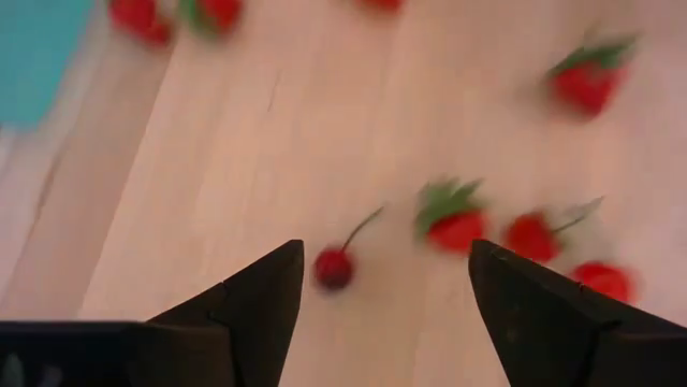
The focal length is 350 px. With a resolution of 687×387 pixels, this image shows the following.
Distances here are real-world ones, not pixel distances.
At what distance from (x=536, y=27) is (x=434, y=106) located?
0.083 metres

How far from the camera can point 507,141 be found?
0.199 meters

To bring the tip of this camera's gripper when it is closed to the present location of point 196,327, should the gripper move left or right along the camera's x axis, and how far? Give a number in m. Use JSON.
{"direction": "left", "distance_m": 0.035}

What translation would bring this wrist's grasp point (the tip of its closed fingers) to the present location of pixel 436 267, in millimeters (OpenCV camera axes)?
(38, 19, 79)

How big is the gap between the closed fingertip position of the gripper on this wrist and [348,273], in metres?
0.079

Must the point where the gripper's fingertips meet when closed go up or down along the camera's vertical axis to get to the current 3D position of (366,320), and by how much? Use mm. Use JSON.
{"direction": "down", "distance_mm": 47}

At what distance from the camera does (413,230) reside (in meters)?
0.192

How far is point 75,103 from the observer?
0.221 m

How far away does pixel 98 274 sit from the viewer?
19.8 centimetres

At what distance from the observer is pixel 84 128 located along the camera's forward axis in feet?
0.711

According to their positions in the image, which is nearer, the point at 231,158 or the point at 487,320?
the point at 487,320

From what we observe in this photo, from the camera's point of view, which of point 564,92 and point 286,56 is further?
point 286,56

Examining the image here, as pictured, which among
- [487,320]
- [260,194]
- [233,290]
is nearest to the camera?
[233,290]

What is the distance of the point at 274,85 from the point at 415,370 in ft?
0.595

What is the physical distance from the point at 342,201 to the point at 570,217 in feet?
0.411

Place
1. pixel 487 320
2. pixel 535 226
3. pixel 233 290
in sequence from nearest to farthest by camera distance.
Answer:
pixel 233 290
pixel 487 320
pixel 535 226

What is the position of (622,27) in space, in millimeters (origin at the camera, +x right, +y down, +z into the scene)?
(167, -103, 209)

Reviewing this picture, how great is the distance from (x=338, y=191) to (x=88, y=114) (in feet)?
0.552

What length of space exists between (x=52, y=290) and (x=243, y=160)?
0.432 ft

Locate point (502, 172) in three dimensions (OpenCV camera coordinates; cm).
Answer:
(8.8, -1.4, 19.6)

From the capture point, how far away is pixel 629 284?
16.6 centimetres

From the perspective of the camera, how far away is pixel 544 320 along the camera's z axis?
0.069 meters

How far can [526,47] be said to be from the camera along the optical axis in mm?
210

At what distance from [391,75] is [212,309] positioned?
0.183m

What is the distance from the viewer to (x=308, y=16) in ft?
0.732

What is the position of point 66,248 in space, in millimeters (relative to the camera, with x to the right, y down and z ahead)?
(-165, 30, 202)

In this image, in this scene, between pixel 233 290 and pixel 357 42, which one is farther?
pixel 357 42
